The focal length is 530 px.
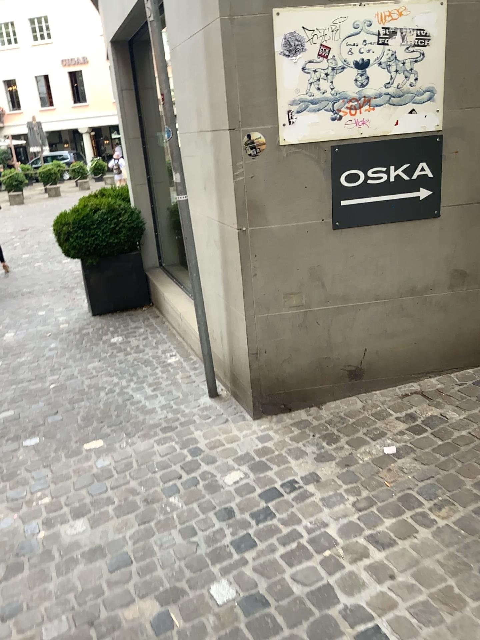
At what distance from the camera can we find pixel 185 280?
438 cm

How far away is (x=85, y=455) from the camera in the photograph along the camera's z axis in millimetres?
2865

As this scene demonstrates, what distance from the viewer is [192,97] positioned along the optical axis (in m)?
2.77

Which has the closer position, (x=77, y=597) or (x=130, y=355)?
(x=77, y=597)

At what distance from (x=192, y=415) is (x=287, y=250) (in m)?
1.15

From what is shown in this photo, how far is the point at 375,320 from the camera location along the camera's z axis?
2883 mm

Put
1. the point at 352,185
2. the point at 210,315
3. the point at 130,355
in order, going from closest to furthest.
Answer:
the point at 352,185, the point at 210,315, the point at 130,355

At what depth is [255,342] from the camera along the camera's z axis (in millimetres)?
2838

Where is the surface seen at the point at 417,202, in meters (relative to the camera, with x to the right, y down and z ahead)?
(0.91, -0.56, 2.70)

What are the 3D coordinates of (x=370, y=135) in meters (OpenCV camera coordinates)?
(0.63, -0.86, 2.56)

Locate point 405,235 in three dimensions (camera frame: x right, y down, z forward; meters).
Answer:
(0.86, -0.40, 2.75)

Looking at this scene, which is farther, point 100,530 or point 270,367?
point 270,367

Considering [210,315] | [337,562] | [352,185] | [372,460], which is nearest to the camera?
[337,562]

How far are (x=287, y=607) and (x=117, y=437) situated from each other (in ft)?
5.09

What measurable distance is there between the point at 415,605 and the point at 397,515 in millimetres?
418

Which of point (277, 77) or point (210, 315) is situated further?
point (210, 315)

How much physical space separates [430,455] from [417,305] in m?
0.86

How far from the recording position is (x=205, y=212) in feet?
9.88

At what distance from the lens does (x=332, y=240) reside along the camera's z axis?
2.71 meters

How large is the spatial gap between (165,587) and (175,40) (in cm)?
259

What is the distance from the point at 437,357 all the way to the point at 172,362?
1912 mm

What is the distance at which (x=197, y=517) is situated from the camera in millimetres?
2207

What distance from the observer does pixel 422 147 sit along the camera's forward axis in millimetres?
2611
